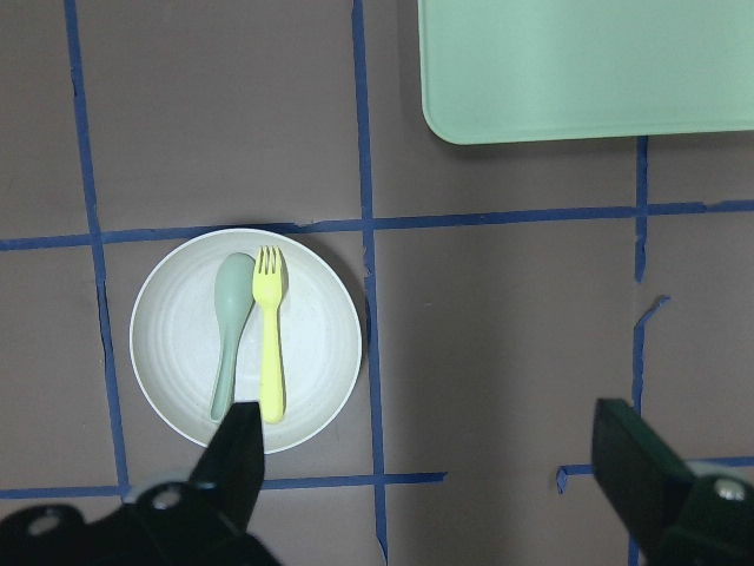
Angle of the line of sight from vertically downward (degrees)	9
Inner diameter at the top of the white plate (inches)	7.4
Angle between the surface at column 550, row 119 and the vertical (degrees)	88
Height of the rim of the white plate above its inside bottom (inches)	1.0
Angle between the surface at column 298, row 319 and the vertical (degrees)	89
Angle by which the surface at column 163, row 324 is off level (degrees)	36
